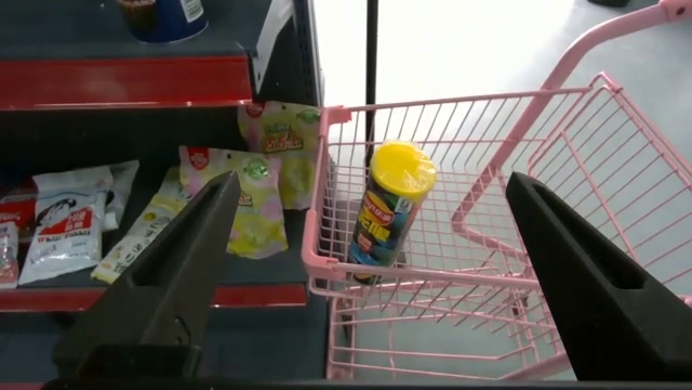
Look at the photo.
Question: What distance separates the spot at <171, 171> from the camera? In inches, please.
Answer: Roughly 30.5 in

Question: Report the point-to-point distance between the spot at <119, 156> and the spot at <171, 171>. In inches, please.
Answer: Roughly 4.6 in

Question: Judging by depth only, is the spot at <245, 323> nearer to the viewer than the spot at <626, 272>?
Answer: No

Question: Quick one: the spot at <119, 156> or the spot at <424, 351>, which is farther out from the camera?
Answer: The spot at <424, 351>

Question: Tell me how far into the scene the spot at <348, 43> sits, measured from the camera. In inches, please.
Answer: Roughly 86.1 in

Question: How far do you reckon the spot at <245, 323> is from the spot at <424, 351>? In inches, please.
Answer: Roughly 20.5 in

